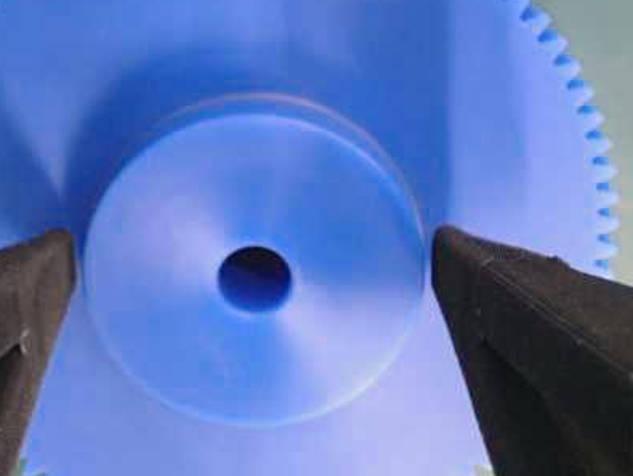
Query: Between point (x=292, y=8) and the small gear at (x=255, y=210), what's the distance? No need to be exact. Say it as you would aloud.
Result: Three centimetres.
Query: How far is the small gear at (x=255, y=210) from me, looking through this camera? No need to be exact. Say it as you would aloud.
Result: Seventeen centimetres.
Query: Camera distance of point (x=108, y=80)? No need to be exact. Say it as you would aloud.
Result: Seventeen centimetres.
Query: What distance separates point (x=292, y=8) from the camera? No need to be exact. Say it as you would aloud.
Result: Seventeen centimetres.
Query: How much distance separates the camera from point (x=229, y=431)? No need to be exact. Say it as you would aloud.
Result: Nineteen centimetres.
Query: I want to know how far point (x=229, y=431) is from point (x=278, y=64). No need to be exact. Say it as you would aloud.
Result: Seven centimetres.
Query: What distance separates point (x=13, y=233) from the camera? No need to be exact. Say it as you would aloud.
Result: Eighteen centimetres.
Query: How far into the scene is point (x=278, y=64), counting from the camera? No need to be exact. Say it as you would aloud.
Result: Seventeen centimetres.
